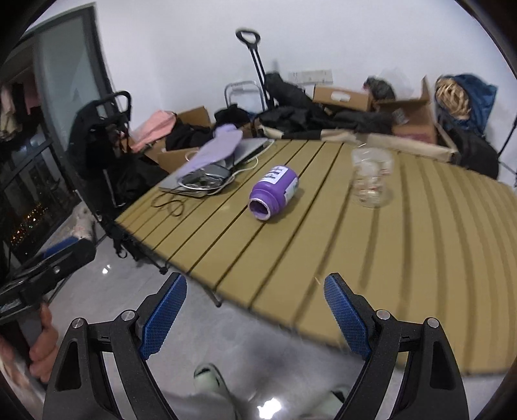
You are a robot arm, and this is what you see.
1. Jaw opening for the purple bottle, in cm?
About 6.2 cm
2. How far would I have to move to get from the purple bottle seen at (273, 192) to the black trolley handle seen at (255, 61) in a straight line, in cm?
About 83.4 cm
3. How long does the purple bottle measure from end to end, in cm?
About 10.8 cm
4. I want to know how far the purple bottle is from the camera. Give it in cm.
About 31.5 cm
